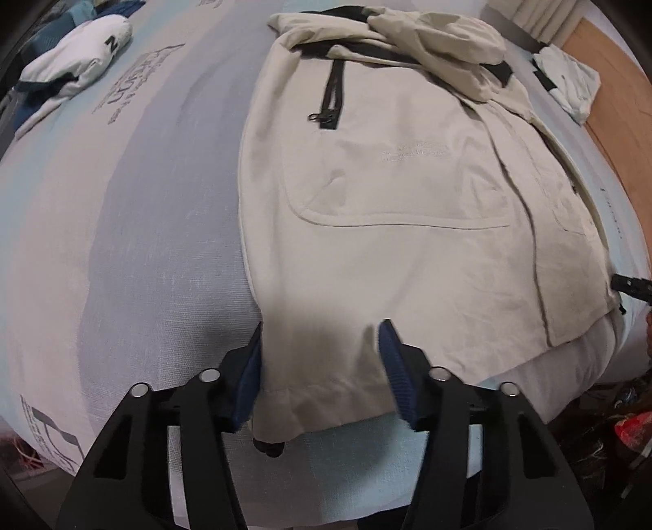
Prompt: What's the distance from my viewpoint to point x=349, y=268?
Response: That's 14.4 cm.

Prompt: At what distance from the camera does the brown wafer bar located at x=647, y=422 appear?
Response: The camera can't see the brown wafer bar from here.

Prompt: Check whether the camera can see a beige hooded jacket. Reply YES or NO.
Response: YES

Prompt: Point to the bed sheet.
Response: x=155, y=212

